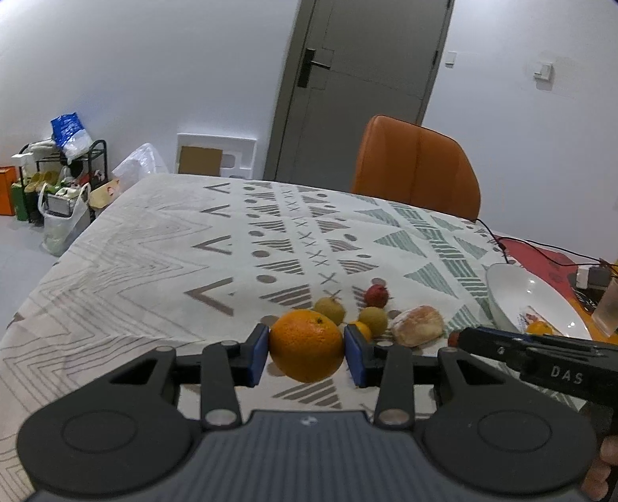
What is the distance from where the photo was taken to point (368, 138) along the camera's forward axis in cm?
71.7

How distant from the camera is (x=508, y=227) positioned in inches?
39.90

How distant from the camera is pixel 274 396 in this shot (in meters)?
0.18

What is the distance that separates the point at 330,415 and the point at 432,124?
6.073 feet

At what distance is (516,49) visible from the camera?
845 millimetres

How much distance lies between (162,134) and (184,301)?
1.59 metres

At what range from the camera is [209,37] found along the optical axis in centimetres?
121.4

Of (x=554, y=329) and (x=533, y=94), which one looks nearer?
(x=554, y=329)

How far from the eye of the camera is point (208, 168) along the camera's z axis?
156.7cm

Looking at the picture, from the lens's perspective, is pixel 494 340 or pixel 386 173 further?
pixel 386 173

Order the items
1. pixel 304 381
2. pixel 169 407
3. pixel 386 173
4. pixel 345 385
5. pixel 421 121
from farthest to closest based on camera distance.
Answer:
pixel 421 121
pixel 386 173
pixel 345 385
pixel 304 381
pixel 169 407

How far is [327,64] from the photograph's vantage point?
1403 millimetres

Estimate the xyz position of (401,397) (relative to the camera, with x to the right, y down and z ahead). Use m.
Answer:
(0.024, 0.037, 0.066)

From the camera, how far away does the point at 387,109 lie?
5.217ft

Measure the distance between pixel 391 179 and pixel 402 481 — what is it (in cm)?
80.6

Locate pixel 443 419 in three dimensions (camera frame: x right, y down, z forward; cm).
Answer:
(3.0, 3.8, 5.4)

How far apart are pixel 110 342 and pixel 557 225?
1198 millimetres

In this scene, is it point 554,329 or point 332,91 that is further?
point 332,91

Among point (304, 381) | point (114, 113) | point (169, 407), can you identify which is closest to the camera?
point (169, 407)

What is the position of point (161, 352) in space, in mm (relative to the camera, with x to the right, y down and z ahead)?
(-50, 34, 87)

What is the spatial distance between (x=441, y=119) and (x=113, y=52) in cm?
193.5

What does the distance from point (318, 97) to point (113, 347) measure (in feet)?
5.36

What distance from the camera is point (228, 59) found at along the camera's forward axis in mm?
1306
